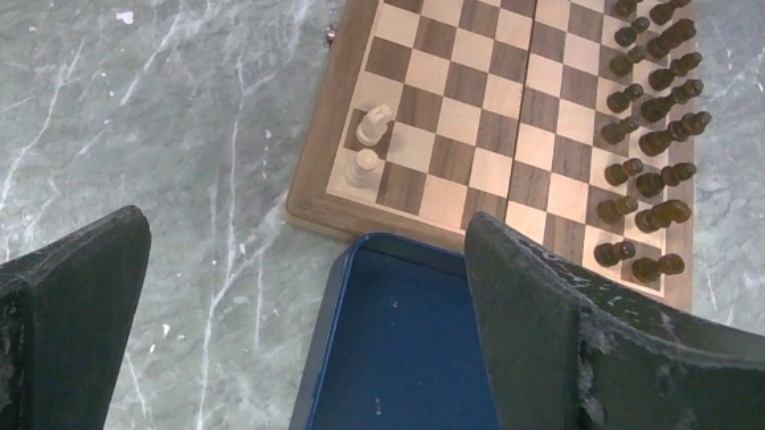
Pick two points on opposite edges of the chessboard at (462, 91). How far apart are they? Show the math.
Actual size ~ 28.9 cm
Edges: (330, 54), (693, 158)
Size in the image = sqrt((693 - 330)**2 + (158 - 54)**2) = 378 px
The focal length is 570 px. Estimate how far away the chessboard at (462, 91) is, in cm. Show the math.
Distance from the camera = focal length * actual size / size in the image = 570 * 28.9 / 378 = 43.6 cm
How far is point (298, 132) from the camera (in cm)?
40.8
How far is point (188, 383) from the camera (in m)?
0.34
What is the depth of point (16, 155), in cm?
36.7
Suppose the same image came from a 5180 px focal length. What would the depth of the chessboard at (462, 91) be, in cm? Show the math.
Distance from the camera = focal length * actual size / size in the image = 5180 * 28.9 / 378 = 396.0 cm
